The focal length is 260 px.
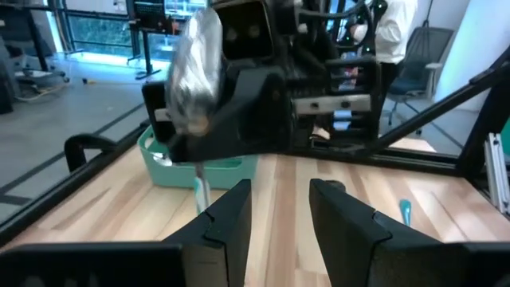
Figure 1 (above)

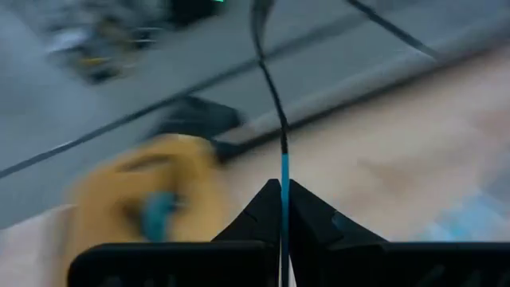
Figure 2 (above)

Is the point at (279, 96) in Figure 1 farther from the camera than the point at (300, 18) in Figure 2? no
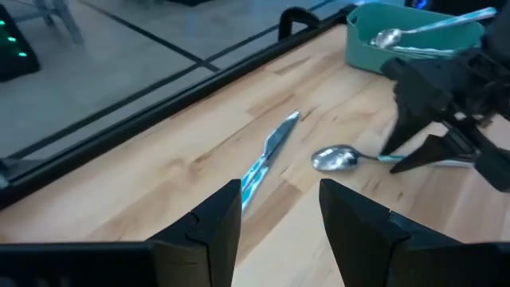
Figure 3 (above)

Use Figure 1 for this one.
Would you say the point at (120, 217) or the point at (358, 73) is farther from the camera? the point at (120, 217)
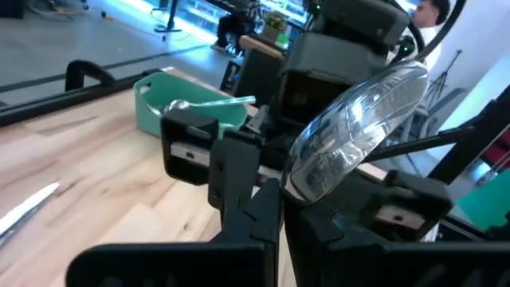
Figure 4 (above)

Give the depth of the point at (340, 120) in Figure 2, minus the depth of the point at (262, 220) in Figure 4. 27 cm
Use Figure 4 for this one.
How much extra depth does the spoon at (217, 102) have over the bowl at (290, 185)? 46 cm
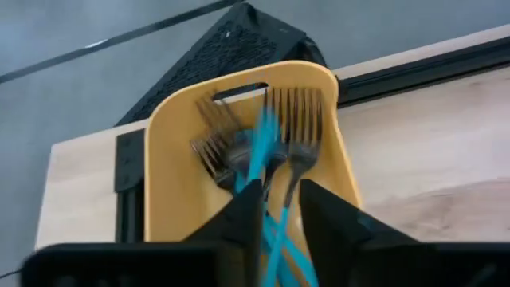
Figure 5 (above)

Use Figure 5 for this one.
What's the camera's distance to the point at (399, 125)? 23 cm
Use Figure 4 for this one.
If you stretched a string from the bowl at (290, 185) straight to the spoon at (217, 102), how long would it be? 48 cm
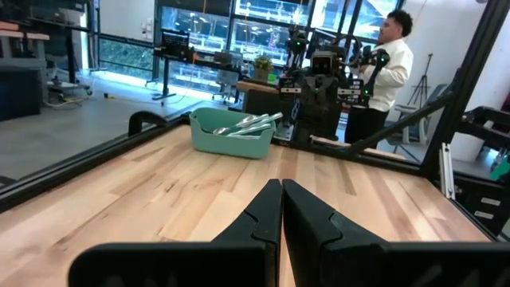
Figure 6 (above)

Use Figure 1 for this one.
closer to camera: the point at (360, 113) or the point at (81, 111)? the point at (360, 113)
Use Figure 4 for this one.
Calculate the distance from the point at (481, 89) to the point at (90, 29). 495 cm
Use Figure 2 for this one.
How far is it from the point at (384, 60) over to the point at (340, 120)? 145 cm
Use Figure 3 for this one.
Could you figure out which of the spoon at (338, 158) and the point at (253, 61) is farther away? the point at (253, 61)
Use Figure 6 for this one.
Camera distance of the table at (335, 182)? 58 cm
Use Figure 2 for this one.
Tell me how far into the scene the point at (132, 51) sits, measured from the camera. 228 cm
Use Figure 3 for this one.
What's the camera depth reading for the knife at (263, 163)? 32 cm
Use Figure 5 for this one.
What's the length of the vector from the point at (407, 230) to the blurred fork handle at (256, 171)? 13 cm
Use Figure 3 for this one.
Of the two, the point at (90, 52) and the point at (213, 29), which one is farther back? the point at (213, 29)
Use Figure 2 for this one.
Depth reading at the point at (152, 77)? 201 cm
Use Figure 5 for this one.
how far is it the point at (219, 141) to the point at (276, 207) 8 cm
